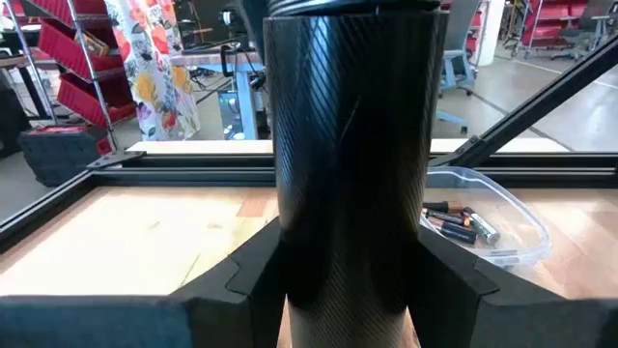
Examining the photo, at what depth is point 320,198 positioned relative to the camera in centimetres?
7.6

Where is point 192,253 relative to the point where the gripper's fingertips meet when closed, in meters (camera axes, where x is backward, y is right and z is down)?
(-0.192, -0.125, 0.055)

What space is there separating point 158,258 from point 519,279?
0.305 meters

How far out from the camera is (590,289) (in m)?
0.249

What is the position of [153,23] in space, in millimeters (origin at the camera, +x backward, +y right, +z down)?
(-2067, -1056, -1019)

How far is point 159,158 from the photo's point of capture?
44.3 centimetres

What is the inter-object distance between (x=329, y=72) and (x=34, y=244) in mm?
397

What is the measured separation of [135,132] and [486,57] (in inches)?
147.46

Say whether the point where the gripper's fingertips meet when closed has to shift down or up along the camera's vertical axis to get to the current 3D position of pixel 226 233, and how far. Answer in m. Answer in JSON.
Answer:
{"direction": "down", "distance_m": 0.040}

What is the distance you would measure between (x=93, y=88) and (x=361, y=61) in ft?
8.405

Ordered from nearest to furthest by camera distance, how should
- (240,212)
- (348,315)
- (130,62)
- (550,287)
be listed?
(348,315), (550,287), (240,212), (130,62)

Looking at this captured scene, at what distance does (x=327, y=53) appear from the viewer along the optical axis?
0.206 ft

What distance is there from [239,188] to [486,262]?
35.5 centimetres

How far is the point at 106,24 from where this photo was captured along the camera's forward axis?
1993 mm

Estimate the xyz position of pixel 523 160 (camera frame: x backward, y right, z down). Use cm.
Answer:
(-39.3, 26.9, -2.0)

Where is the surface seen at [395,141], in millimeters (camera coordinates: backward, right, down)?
(-69, 19, -8)

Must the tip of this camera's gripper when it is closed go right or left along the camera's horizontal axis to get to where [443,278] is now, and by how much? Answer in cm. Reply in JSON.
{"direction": "right", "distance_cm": 2.0}

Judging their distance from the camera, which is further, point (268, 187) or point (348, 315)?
point (268, 187)

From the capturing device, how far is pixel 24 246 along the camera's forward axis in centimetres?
31.5

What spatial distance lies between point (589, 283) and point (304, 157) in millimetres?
306

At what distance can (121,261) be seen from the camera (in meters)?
0.294

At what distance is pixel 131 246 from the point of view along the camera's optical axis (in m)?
0.312

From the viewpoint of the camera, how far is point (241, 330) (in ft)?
0.187

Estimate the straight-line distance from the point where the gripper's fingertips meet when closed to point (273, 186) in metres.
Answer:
0.296

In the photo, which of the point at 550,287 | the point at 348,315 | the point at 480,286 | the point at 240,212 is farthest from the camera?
the point at 240,212

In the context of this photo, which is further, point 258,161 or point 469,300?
point 258,161

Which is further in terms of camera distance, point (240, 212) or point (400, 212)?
point (240, 212)
